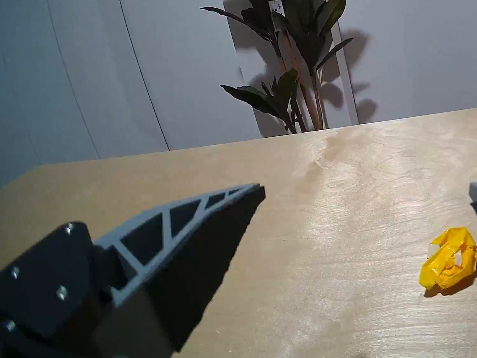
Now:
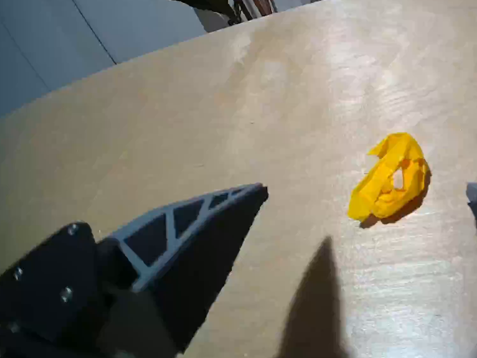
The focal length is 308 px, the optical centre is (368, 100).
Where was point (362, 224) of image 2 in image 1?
[426, 294]
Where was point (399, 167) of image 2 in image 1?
[459, 249]
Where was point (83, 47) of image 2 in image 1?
[142, 123]
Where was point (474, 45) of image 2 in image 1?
out of view
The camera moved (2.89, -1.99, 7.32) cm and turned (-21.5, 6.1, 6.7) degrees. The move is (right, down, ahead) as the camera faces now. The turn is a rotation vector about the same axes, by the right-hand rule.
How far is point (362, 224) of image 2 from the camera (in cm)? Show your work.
In image 1: (426, 294)
Lens distortion: too large to triangulate
Estimated depth ≈ 15.9 cm
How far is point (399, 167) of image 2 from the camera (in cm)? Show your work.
In image 1: (459, 249)
Lens distortion: too large to triangulate
Estimated depth ≈ 15.0 cm
